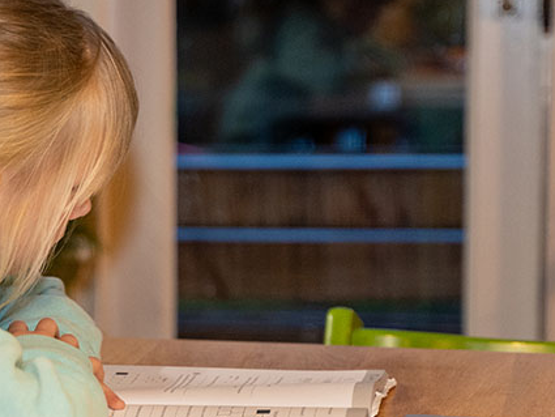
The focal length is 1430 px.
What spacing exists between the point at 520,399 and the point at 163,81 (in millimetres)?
1985

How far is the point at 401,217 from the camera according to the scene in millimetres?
3321

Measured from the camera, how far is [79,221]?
306cm

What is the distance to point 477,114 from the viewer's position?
320 centimetres

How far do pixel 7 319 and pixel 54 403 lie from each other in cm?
43

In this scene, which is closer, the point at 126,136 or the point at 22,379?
the point at 22,379

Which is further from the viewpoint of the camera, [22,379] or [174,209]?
[174,209]

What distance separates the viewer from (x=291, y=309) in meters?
3.41

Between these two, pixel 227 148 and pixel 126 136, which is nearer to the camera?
pixel 126 136

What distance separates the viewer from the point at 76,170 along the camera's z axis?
1.36 metres

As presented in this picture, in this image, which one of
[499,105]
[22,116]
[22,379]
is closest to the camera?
[22,379]

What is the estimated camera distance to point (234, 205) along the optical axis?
11.0ft

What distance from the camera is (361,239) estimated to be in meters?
3.36

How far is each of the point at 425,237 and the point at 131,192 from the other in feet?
2.25

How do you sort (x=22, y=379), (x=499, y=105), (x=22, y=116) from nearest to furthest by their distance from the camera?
(x=22, y=379)
(x=22, y=116)
(x=499, y=105)

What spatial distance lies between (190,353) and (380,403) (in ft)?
0.97

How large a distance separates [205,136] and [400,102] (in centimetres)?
45

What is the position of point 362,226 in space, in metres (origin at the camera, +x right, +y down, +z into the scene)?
(0.20, 0.04, 3.35)

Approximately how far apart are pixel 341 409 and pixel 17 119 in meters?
0.39

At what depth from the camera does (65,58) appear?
1.33 m

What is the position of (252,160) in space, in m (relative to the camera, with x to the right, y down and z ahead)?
(-0.06, -0.11, 3.33)

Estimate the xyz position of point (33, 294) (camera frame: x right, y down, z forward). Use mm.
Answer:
(-265, 94, 1534)

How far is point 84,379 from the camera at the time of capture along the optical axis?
1.15 meters
